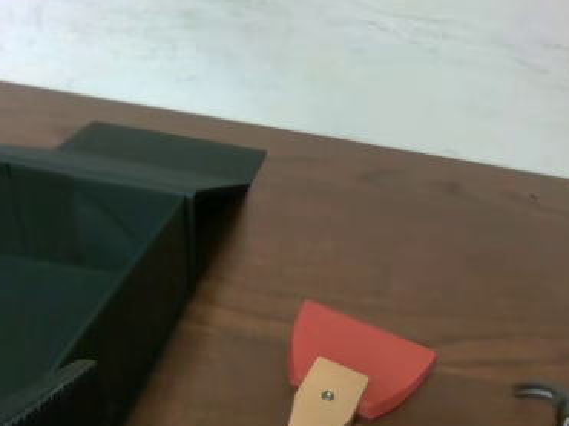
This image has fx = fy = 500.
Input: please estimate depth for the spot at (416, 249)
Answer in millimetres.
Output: Depth: 433 mm.
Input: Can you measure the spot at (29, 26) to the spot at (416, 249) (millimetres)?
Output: It's about 510 mm.
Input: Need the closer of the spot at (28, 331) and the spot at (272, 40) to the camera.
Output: The spot at (28, 331) is closer.
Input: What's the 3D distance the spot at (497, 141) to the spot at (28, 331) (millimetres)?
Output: Estimated: 502 mm.
